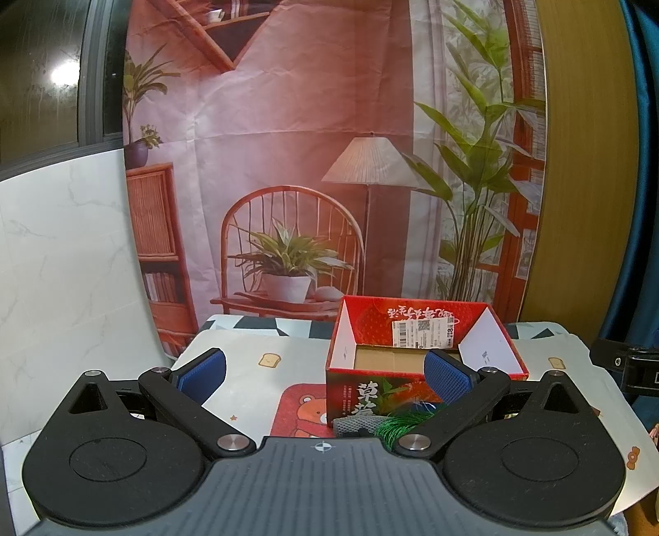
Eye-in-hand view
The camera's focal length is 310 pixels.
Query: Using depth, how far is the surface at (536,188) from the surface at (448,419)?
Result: ~87.1 cm.
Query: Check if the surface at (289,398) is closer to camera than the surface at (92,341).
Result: Yes.
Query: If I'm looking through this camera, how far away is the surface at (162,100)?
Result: ~70.1 cm.
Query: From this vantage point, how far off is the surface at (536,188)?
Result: ~67.8 cm.
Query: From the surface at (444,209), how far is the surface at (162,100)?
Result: ~85.7 cm.
